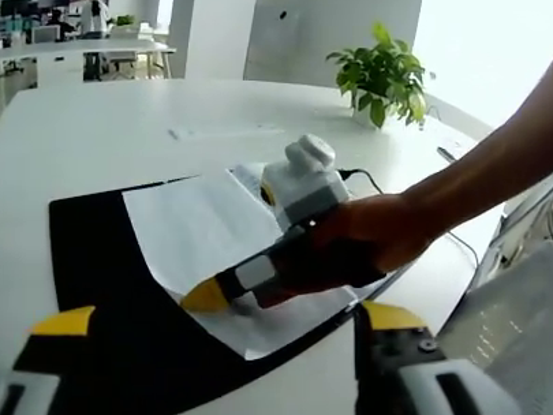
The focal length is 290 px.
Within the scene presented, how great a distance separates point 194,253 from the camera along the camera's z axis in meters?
0.320

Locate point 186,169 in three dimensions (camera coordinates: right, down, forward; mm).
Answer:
(-153, -63, 472)

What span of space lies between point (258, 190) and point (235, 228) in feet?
0.304

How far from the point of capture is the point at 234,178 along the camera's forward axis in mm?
460

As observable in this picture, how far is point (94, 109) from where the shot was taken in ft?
2.022

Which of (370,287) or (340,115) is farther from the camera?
(340,115)

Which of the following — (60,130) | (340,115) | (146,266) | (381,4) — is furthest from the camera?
(381,4)

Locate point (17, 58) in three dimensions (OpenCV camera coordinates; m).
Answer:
(-1.928, -1.112, 1.287)

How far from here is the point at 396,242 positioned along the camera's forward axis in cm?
22.8

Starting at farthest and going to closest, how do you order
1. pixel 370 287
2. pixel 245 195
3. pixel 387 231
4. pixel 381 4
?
pixel 381 4 → pixel 245 195 → pixel 370 287 → pixel 387 231

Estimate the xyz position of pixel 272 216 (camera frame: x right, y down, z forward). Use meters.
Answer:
(-0.005, 0.012, 0.401)

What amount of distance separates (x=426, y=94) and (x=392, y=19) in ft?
2.674

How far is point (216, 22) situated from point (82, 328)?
10.263 ft

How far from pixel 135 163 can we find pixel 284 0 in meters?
3.644

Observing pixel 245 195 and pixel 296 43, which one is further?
pixel 296 43

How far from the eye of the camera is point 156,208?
14.49 inches

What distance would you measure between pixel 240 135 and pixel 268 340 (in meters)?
0.502

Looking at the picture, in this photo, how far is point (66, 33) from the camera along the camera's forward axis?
2.884 meters

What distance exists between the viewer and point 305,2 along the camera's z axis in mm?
2817

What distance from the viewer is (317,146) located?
253mm

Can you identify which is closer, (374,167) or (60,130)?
(60,130)

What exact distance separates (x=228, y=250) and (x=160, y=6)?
23.069ft

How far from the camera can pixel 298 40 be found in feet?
10.012
